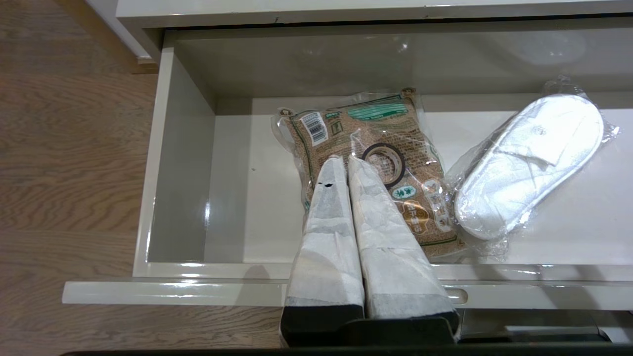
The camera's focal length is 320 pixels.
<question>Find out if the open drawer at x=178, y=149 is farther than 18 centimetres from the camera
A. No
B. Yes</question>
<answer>B. Yes</answer>
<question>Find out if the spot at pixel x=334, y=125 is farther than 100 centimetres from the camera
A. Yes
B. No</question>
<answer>B. No</answer>
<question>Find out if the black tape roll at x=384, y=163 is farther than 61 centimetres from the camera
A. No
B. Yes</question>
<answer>A. No</answer>
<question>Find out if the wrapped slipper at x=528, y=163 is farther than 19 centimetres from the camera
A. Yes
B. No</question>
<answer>A. Yes</answer>
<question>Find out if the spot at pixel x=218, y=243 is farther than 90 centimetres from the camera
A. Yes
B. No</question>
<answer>B. No</answer>
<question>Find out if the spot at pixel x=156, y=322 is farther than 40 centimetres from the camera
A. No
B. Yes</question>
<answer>B. Yes</answer>
